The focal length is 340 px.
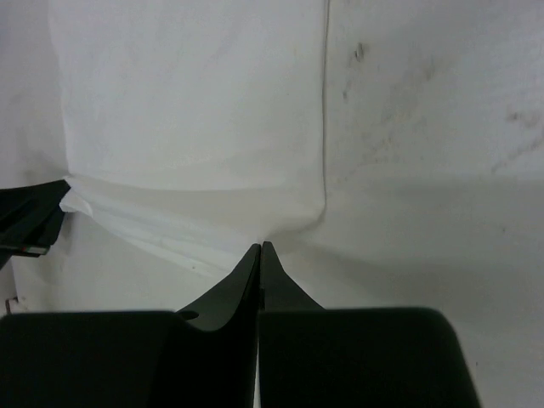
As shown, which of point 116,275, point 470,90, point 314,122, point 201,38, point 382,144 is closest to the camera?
point 470,90

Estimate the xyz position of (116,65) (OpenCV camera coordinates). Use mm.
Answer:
(-134, -121, 284)

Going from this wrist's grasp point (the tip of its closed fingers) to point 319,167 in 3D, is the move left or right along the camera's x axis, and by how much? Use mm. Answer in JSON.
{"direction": "right", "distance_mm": 28}

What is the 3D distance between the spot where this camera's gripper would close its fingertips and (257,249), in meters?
0.009

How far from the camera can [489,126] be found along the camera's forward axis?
121 mm

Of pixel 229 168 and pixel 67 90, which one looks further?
pixel 67 90

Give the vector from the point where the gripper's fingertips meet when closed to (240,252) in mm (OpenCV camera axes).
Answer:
(-16, 10, 67)

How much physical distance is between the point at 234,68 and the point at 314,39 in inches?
2.21

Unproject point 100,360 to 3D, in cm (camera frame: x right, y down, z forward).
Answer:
(-1.6, 1.4, 3.1)

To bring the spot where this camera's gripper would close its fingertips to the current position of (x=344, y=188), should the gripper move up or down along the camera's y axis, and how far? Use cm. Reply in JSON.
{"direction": "up", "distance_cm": 2.8}

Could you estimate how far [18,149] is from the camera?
0.51m

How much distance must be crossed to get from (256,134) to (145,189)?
0.13m

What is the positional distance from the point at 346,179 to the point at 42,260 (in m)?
0.53

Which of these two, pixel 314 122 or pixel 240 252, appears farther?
pixel 240 252

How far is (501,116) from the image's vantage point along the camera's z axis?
118 millimetres

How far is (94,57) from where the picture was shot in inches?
12.12

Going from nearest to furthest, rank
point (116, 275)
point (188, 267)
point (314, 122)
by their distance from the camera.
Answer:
point (314, 122)
point (188, 267)
point (116, 275)

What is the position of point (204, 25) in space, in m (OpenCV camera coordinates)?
(-0.043, -0.114, 0.209)

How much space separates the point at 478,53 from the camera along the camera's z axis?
0.394 ft

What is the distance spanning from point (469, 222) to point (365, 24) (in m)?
0.09

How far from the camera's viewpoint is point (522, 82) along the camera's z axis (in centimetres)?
11.3

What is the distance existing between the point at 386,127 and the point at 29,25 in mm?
473

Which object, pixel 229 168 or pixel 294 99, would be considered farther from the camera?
pixel 229 168

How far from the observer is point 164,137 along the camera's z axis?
253mm

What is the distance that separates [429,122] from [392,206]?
38 mm

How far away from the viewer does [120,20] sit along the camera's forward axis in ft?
0.89

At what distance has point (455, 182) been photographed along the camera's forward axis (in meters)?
0.13
